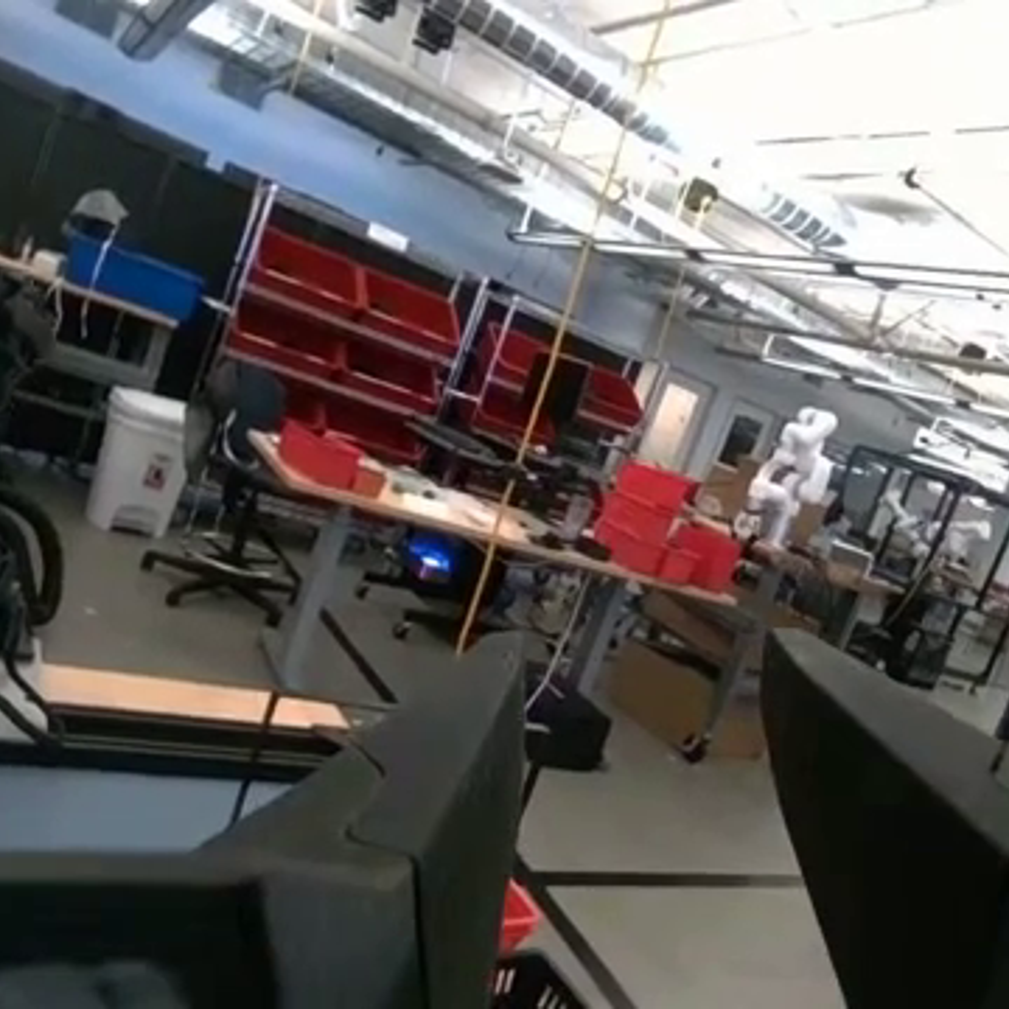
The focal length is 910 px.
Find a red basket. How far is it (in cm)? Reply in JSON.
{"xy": [329, 461], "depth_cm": 256.3}
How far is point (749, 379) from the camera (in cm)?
525.2
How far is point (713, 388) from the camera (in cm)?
525.3
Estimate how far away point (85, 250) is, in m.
3.53
